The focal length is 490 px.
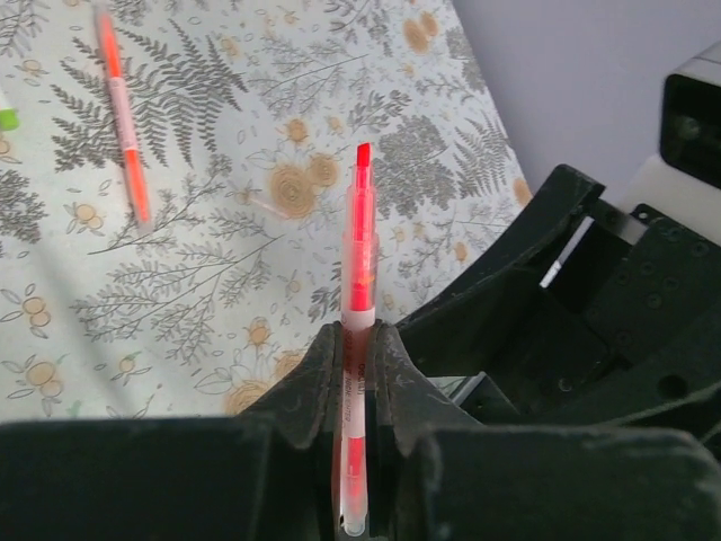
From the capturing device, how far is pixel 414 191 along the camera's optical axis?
494 millimetres

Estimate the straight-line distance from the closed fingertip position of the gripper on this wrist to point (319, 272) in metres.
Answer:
0.25

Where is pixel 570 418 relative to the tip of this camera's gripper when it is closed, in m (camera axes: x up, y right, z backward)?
(-0.025, 0.064, 0.003)

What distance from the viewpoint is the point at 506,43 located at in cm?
62.2

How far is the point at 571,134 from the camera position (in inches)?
24.31

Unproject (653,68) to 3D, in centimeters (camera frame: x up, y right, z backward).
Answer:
(22.7, 32.9, -53.5)

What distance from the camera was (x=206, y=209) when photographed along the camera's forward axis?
34.1 centimetres

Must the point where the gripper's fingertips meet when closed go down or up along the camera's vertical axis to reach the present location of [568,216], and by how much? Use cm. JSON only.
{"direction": "up", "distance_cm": 4.1}

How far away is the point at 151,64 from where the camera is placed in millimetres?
335

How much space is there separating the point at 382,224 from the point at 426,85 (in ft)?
0.64

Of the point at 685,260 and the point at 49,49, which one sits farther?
the point at 49,49

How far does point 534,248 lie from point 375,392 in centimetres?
12.4

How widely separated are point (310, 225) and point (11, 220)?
0.20 m

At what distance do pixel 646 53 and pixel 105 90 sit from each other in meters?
0.55

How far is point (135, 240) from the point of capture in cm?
30.5

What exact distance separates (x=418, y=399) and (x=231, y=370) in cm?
26.6

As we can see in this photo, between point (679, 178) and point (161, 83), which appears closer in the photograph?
point (679, 178)

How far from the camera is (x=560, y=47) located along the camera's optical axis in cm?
58.6

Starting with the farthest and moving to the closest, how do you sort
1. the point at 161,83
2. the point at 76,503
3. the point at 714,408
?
the point at 161,83
the point at 714,408
the point at 76,503

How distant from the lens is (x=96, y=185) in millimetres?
296

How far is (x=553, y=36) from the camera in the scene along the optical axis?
58.5 centimetres

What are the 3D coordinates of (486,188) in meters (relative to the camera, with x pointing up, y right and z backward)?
(0.098, 0.151, -0.582)

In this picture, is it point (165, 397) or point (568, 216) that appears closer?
point (568, 216)

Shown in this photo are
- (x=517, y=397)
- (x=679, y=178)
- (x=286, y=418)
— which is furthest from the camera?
(x=517, y=397)

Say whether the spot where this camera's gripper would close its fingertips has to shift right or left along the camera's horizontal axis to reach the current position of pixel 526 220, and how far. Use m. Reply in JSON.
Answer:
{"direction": "right", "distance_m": 0.068}

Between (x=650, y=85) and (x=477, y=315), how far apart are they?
19.82 inches

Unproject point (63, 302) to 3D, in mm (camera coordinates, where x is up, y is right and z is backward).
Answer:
(-18, -167, -273)
